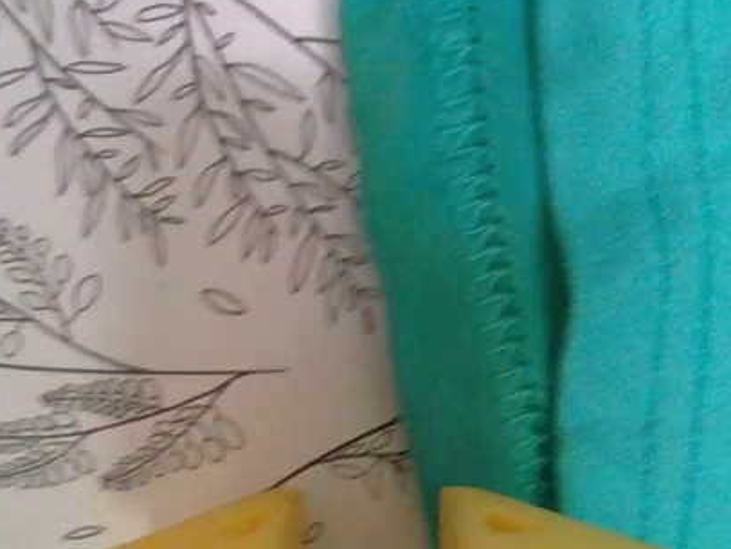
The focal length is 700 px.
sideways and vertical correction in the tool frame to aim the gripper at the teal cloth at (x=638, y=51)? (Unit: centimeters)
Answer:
Right: 3.1 cm, then up: 5.8 cm.
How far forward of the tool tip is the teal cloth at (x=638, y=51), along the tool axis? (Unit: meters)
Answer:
About 0.017 m.
